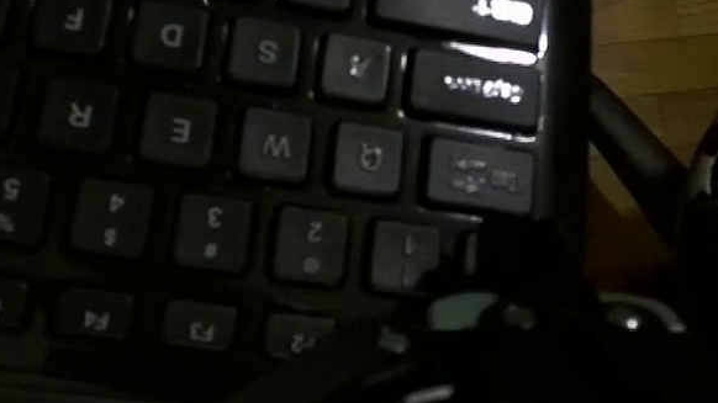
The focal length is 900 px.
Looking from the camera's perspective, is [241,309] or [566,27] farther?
[566,27]

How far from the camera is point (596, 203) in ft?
3.290

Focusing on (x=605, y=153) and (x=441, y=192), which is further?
(x=605, y=153)

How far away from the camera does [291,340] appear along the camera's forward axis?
0.566 feet

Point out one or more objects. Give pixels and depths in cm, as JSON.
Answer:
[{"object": "keyboard", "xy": [47, 5], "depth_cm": 17.6}]

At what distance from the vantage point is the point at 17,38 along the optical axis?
6.91 inches

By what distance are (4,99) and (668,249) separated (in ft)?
3.034

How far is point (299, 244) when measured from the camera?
0.580 ft

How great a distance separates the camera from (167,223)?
0.174 metres

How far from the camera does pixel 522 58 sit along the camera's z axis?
0.644 ft

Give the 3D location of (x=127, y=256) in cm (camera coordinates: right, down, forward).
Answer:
(-4.3, 1.0, 16.9)

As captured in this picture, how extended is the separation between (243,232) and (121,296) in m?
0.026

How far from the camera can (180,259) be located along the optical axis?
171 millimetres

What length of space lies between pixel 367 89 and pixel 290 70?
0.016 m

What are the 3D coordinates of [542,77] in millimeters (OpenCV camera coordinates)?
(40, -27, 197)

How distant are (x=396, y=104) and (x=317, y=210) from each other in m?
0.029

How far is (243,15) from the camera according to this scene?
0.186m

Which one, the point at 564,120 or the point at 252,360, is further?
the point at 564,120
